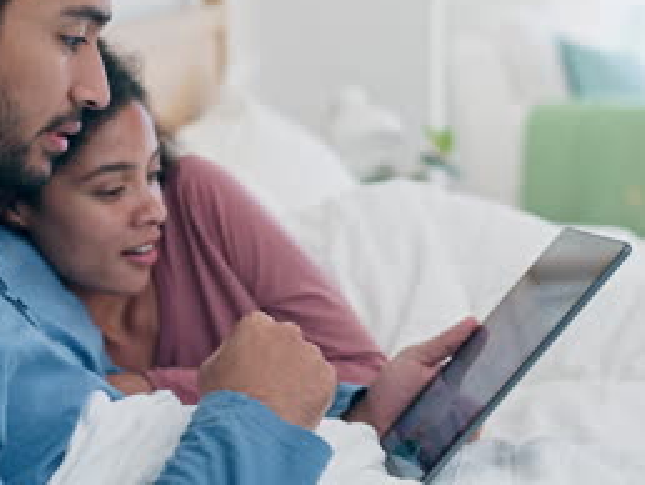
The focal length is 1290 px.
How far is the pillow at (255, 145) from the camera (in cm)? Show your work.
Edges: (205, 113), (335, 197)
Actual span ≈ 26.0 cm
Span in the image = √((335 - 205)² + (197 - 113)²) = 155 px
Depth = focal length × actual span / span in the image = 1290 × 26.0 / 155 = 216.4 cm
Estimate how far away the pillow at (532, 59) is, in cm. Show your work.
Edges: (519, 12), (553, 103)
Actual span ≈ 29.6 cm
Span in the image = √((553 - 519)² + (103 - 12)²) = 97 px
Depth = focal length × actual span / span in the image = 1290 × 29.6 / 97 = 393.6 cm
